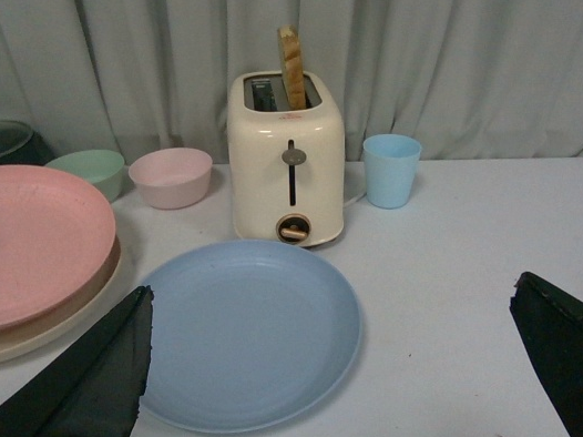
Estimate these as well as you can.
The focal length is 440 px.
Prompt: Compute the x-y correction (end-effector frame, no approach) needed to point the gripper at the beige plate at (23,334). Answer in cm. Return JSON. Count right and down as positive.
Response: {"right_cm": -24.3, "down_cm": 24.7}

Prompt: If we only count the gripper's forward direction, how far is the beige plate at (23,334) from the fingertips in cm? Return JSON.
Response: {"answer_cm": 20.5}

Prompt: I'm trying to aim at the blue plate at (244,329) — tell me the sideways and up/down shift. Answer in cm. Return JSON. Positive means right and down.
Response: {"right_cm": -4.2, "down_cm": 25.8}

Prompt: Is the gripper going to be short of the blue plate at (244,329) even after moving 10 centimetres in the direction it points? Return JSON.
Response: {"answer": true}

